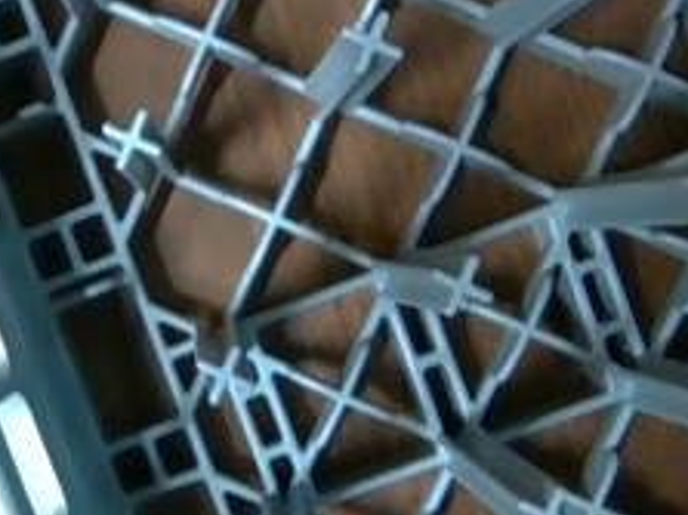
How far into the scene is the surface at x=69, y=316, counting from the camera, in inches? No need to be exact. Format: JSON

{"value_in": 11}

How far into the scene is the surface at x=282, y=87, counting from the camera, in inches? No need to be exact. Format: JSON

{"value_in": 12}

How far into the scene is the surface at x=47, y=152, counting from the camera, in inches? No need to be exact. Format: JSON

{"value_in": 11}

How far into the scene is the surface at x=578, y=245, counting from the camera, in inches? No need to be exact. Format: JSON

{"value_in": 12}

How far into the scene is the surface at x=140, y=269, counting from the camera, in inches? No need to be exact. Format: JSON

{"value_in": 12}

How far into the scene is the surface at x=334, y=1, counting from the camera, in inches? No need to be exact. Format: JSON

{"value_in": 12}

